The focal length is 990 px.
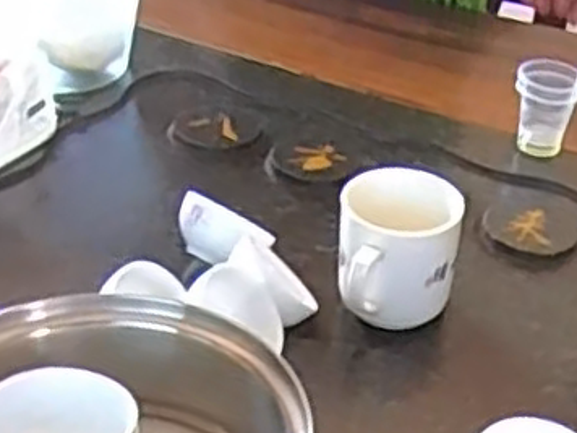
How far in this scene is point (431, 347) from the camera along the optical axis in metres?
0.592

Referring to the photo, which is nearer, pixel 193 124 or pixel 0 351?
pixel 0 351

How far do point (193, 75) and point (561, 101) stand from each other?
30.6cm

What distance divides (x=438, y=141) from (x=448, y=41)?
0.651 ft

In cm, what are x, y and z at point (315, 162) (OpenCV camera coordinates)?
(2.0, -4.0, 73.7)

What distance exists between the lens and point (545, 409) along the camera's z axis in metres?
0.546

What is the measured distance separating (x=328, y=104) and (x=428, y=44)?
168 mm

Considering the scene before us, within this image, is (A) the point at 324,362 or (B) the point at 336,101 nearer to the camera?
(A) the point at 324,362

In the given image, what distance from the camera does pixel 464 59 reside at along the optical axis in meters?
0.905

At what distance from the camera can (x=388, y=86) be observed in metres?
0.848

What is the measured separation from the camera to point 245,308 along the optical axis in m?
0.543

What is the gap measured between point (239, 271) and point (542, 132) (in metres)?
0.319

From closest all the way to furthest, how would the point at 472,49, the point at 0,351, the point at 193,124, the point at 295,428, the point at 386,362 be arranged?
the point at 295,428
the point at 0,351
the point at 386,362
the point at 193,124
the point at 472,49

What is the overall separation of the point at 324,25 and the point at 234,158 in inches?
9.98

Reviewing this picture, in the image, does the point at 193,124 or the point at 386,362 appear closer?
the point at 386,362

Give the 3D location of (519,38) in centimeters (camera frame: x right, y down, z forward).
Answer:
(22.9, -17.7, 96.6)

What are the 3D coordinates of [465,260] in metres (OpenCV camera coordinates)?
(0.119, 0.029, 0.656)

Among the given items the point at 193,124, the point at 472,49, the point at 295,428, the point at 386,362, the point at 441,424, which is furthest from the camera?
the point at 472,49

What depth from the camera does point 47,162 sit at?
2.420 ft

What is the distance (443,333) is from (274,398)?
229 millimetres

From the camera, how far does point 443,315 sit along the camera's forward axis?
2.006ft

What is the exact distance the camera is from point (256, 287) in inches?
21.74

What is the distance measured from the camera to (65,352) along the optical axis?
1.395 ft
